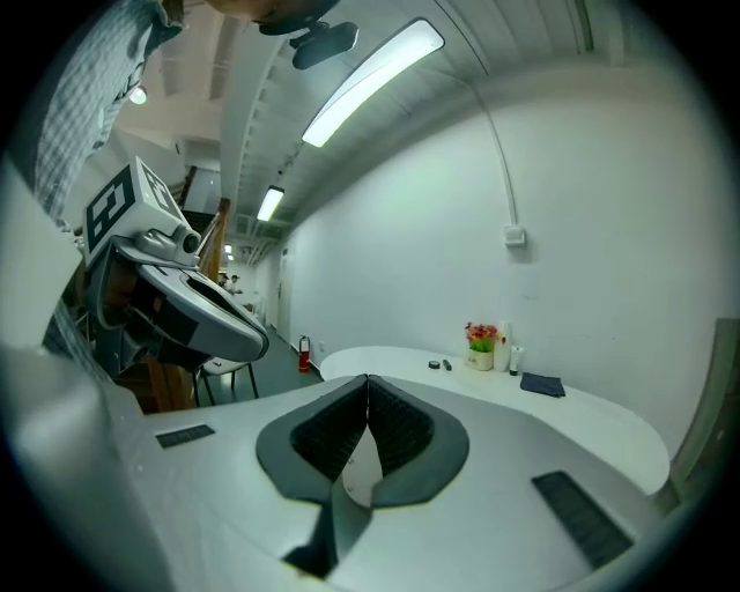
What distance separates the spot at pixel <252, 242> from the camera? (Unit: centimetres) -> Estimated at 426.7 cm.
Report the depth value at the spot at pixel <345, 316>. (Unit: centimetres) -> Depth: 159.9 cm.
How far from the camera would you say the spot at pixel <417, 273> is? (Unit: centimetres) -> About 102.2 cm.
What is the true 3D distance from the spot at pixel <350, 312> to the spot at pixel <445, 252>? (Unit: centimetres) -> About 95.2 cm.
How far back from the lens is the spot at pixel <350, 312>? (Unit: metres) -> It's 1.530 m away.
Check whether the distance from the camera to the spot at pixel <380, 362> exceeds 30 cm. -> yes
